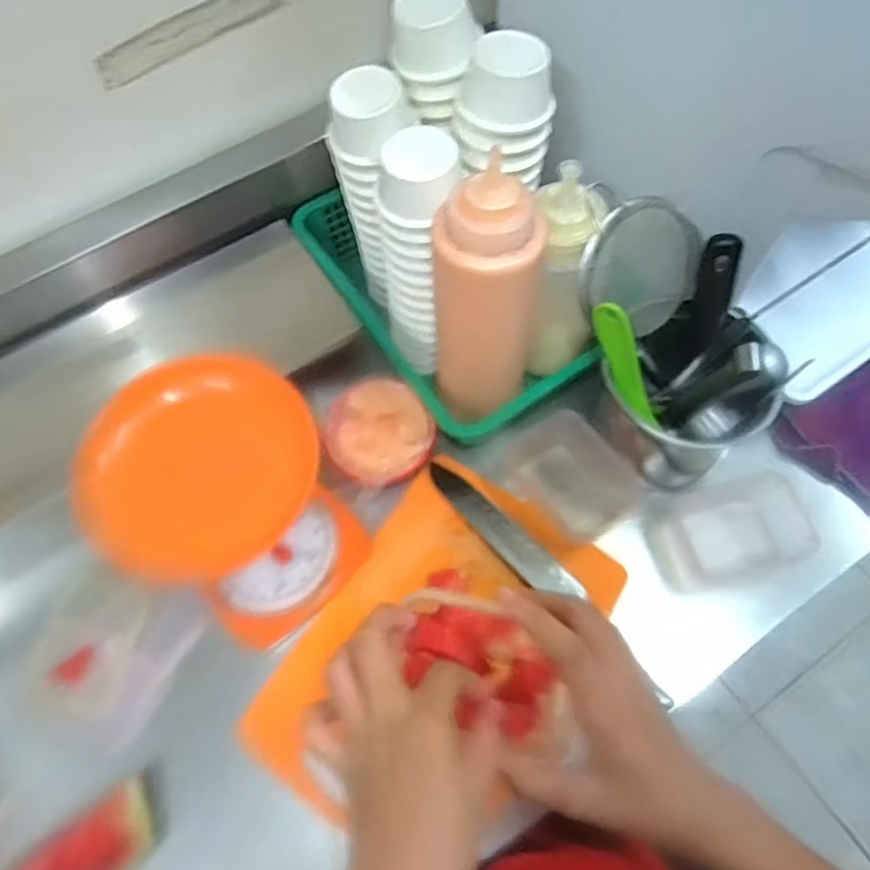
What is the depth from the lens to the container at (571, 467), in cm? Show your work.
Edges: (523, 432), (617, 523)
Actual size parallel to the image plane ≈ 11.6 cm
Size in the image = √((617 − 523)² + (523 − 432)²) = 131 px
Focal length ≈ 660 px
Depth = focal length × actual size ÷ size in the image = 660 × 11.6 ÷ 131 = 58.4 cm
